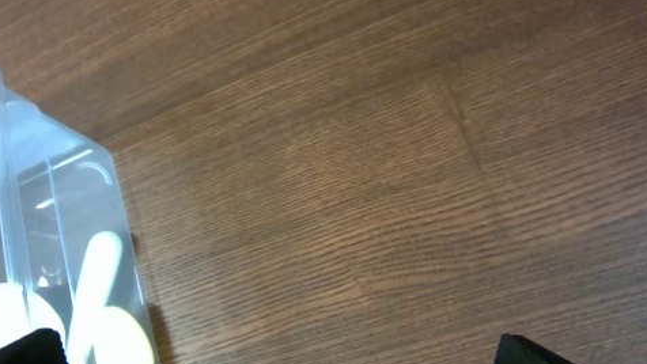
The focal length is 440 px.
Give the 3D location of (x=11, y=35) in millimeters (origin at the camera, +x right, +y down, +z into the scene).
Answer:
(-241, -114, 318)

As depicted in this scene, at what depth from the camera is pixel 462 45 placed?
0.246 m

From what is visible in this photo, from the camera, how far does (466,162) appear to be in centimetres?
23.0

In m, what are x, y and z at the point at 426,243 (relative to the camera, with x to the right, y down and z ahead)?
(0.050, 0.031, 0.224)

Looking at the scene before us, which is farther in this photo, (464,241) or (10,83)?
(10,83)

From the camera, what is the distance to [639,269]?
205mm

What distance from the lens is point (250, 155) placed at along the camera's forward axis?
254 millimetres

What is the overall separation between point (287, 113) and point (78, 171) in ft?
0.471

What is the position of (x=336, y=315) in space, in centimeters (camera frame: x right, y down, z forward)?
(0.6, 6.8, 22.3)

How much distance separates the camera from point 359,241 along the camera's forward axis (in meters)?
0.231

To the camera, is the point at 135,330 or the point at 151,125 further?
the point at 151,125

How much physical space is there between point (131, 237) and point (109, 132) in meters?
0.074

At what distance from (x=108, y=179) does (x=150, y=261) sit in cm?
6.3

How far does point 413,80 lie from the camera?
9.71 inches

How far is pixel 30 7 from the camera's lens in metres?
0.321

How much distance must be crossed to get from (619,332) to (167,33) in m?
0.297

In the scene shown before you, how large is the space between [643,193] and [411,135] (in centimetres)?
10.6

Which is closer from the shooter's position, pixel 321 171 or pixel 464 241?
pixel 464 241

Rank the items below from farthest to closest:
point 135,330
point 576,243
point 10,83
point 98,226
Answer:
point 10,83, point 98,226, point 135,330, point 576,243

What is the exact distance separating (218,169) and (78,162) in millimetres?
100

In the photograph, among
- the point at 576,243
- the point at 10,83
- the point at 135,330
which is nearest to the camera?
the point at 576,243

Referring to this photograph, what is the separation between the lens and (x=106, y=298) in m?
0.239

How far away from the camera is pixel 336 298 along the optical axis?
0.740 feet
